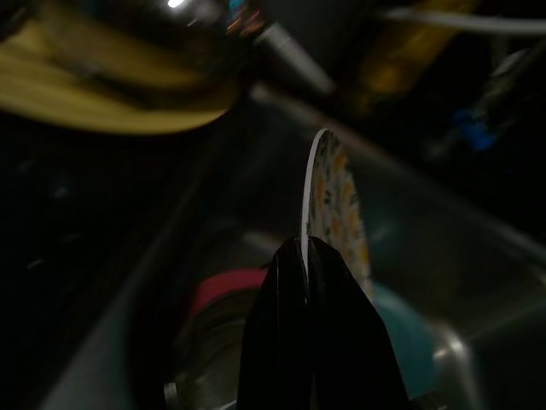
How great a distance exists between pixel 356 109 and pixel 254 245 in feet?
0.740

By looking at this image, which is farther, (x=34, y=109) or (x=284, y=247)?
(x=34, y=109)

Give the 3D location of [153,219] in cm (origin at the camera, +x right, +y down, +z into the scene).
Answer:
(-6.8, 1.3, 19.6)

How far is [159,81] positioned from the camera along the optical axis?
220 mm

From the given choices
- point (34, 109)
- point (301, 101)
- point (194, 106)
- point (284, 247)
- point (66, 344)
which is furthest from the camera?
point (301, 101)

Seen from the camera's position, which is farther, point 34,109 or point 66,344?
point 34,109

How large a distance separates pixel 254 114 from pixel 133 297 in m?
0.247

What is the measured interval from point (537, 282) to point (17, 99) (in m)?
0.563

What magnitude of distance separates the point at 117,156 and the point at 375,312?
0.180 metres

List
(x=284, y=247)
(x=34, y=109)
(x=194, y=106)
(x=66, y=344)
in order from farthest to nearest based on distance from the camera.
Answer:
(x=194, y=106)
(x=34, y=109)
(x=66, y=344)
(x=284, y=247)

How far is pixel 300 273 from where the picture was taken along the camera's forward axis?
0.088 meters

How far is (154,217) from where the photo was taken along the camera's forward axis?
0.649 ft

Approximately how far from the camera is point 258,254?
45.5 centimetres

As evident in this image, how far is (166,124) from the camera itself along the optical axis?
23.0 cm

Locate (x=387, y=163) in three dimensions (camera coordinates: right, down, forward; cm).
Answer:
(13.8, -4.0, 41.4)

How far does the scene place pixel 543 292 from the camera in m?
0.437

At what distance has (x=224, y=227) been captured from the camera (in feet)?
1.481

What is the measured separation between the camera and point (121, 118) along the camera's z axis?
8.43 inches

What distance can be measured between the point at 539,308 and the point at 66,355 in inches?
20.87

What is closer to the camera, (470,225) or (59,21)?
(59,21)

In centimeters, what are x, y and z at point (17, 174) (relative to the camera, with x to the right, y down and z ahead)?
(-12.4, -1.0, 16.6)

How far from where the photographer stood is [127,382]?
15.2 cm

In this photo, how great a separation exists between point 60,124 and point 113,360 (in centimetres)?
13.6
